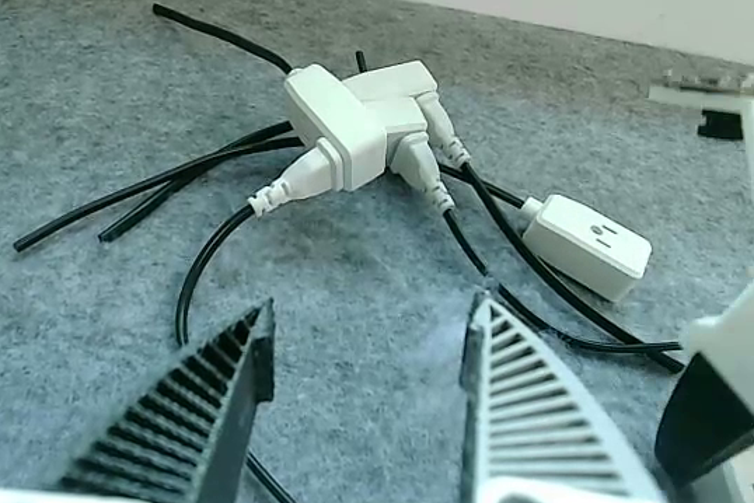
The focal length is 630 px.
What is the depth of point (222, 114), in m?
0.303
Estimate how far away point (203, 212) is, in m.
0.257
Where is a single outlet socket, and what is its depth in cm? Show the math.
Location: (586, 244)
Endpoints: (562, 274), (598, 214)
Size in pixels = √((598 - 562)² + (274 - 214)²) = 70 px
Physical size ≈ 3.1 cm
Depth = focal length × physical size / size in pixels = 630 × 3.1 / 70 = 27.9 cm
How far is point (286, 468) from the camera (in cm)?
19.2
